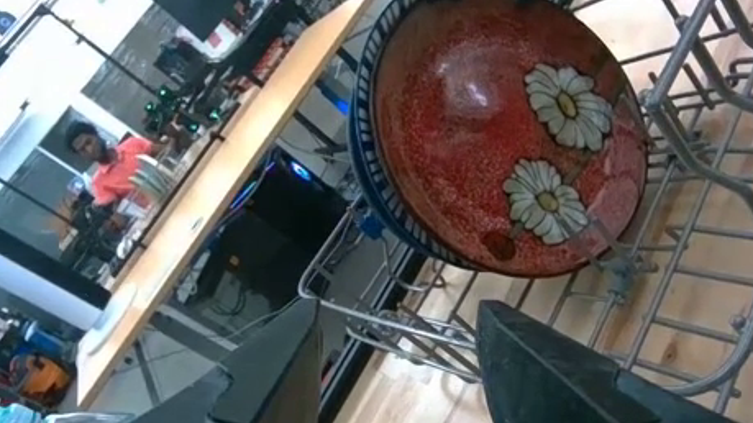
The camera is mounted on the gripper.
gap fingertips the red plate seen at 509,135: 0.294 m.
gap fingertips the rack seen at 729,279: 0.289 m.
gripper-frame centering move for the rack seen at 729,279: 0.209 m to the right; 0.078 m down.
